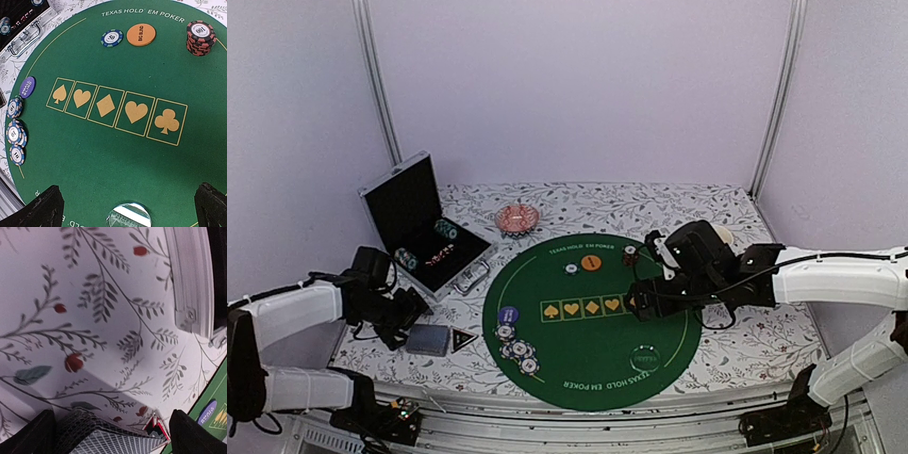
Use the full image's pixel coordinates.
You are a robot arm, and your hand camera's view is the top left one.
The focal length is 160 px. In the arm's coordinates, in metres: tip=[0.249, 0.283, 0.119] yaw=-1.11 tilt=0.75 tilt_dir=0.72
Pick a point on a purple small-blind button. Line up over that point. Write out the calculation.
Purple small-blind button: pixel (27, 86)
Going straight down, the gripper lands at: (149, 175)
Error right in the image ≈ -0.232 m
Error up in the image ≈ 0.156 m
Image right, in the arm's axes = (cos(yaw), sin(yaw)) = (cos(-1.11), sin(-1.11)) = (0.445, -0.896)
Image up, in the arm's axes = (-sin(yaw), cos(yaw)) = (0.896, 0.445)
Move = error right × image right + error up × image up = -0.232 × (0.445, -0.896) + 0.156 × (0.896, 0.445) = (0.037, 0.277) m
Target = tip + move = (0.249, 0.283) + (0.037, 0.277) = (0.286, 0.560) m
Distance to move = √(0.037² + 0.277²) = 0.279 m
Lined up before the move (within 0.02 m)? 0.279 ≥ 0.02, so no
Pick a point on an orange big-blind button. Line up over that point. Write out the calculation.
Orange big-blind button: pixel (141, 34)
Going straight down, the gripper lands at: (149, 175)
Error right in the image ≈ 0.001 m
Error up in the image ≈ 0.216 m
Image right, in the arm's axes = (cos(yaw), sin(yaw)) = (cos(-1.11), sin(-1.11)) = (0.445, -0.896)
Image up, in the arm's axes = (-sin(yaw), cos(yaw)) = (0.896, 0.445)
Move = error right × image right + error up × image up = 0.001 × (0.445, -0.896) + 0.216 × (0.896, 0.445) = (0.194, 0.095) m
Target = tip + move = (0.249, 0.283) + (0.194, 0.095) = (0.443, 0.378) m
Distance to move = √(0.194² + 0.095²) = 0.216 m
Lined up before the move (within 0.02 m)? 0.216 ≥ 0.02, so no
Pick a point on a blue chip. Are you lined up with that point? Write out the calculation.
Blue chip: pixel (111, 38)
Going straight down, the gripper lands at: (149, 175)
Error right in the image ≈ -0.050 m
Error up in the image ≈ 0.220 m
Image right, in the arm's axes = (cos(yaw), sin(yaw)) = (cos(-1.11), sin(-1.11)) = (0.445, -0.896)
Image up, in the arm's axes = (-sin(yaw), cos(yaw)) = (0.896, 0.445)
Move = error right × image right + error up × image up = -0.050 × (0.445, -0.896) + 0.220 × (0.896, 0.445) = (0.175, 0.143) m
Target = tip + move = (0.249, 0.283) + (0.175, 0.143) = (0.424, 0.426) m
Distance to move = √(0.175² + 0.143²) = 0.226 m
Lined up (within 0.02 m)? 0.226 ≥ 0.02, so no
